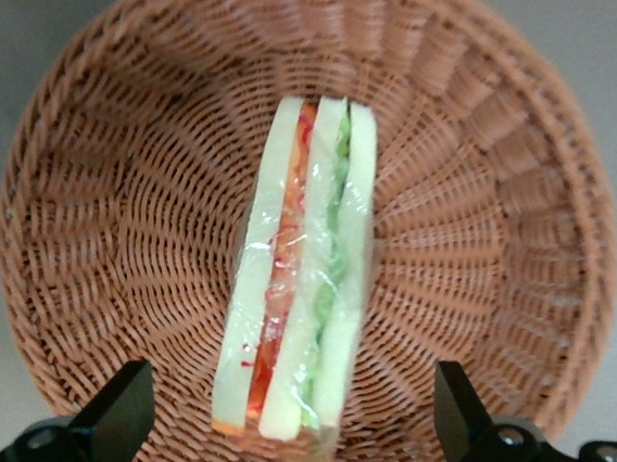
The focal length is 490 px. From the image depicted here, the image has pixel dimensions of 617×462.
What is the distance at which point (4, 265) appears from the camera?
0.824 ft

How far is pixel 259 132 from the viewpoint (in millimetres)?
263

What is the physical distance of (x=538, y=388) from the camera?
0.23 m

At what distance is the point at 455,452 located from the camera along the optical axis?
0.332 feet

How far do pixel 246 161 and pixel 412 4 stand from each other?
0.12 m

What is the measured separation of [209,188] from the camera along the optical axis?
0.28 meters

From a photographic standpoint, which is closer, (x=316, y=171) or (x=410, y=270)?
(x=316, y=171)

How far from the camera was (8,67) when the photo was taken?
289mm

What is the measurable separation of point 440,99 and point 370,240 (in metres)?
0.08

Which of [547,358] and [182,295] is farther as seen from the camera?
[182,295]

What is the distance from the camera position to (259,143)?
264mm

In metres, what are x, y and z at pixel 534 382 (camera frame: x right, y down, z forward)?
(0.112, 0.075, 0.236)

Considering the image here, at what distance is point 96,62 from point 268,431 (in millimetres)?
179

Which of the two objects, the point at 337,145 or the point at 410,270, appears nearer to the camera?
the point at 337,145

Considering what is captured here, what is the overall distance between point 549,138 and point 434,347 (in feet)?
0.43

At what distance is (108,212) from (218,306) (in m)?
0.08

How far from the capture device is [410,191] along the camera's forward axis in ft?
0.85

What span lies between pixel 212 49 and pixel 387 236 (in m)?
0.13

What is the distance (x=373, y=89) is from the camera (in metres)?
0.25

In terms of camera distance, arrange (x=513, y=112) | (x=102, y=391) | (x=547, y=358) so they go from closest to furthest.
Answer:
(x=102, y=391)
(x=513, y=112)
(x=547, y=358)

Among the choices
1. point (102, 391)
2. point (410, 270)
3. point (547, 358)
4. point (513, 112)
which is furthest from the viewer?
point (410, 270)

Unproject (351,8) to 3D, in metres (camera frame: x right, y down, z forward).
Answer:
(0.019, -0.100, 0.212)

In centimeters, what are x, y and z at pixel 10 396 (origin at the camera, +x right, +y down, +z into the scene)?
(-18.8, 10.5, 32.6)
